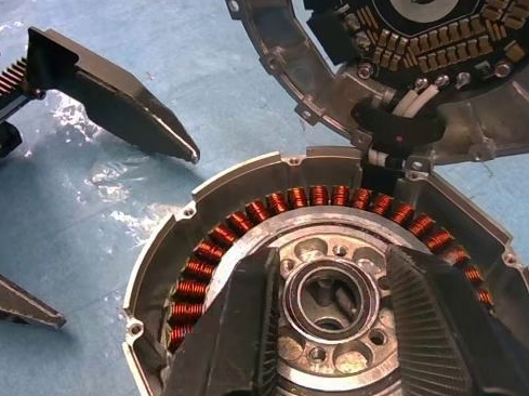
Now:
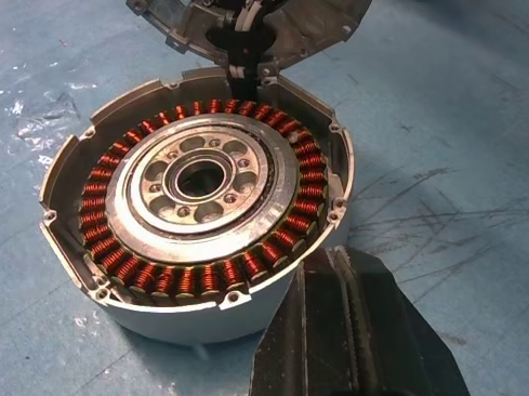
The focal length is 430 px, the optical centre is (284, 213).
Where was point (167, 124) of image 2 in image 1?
[282, 213]
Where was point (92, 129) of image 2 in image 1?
[192, 206]
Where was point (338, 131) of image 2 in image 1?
[515, 266]
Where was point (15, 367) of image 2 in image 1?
out of view
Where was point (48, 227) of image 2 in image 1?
[131, 346]
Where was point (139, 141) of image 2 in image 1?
[247, 229]
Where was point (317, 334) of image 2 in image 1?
on the gripper
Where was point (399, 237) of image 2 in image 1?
out of view
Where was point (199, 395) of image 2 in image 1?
out of view
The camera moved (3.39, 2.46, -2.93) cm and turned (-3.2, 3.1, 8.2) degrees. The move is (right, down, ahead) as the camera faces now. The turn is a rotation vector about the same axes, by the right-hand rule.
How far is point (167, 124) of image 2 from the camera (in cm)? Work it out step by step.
Match in image 1: (282, 213)
Lens distortion: small
Corrected for the turn = (282, 213) rotated by (3.2, -3.1, -8.2) degrees = (257, 191)
Shift in x = 257 - 167 = 90 px
Pixels from centre = 257 - 284 = -27 px
Depth = (focal length · move right - pixels from centre · move ahead) / shift = (430 · 3.39 - (-27) · (-2.93)) / 90 = (1457.7 - 79.11) / 90 = 1378.59 / 90 = 15.3 cm
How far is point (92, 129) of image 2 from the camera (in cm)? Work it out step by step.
Match in image 1: (192, 206)
Lens distortion: small
Corrected for the turn = (192, 206) rotated by (3.2, -3.1, -8.2) degrees = (165, 197)
Shift in x = 165 - 92 = 73 px
Pixels from centre = 165 - 284 = -119 px
Depth = (focal length · move right - pixels from centre · move ahead) / shift = (430 · 3.39 - (-119) · (-2.93)) / 73 = (1457.7 - 348.67) / 73 = 1109.03 / 73 = 15.2 cm
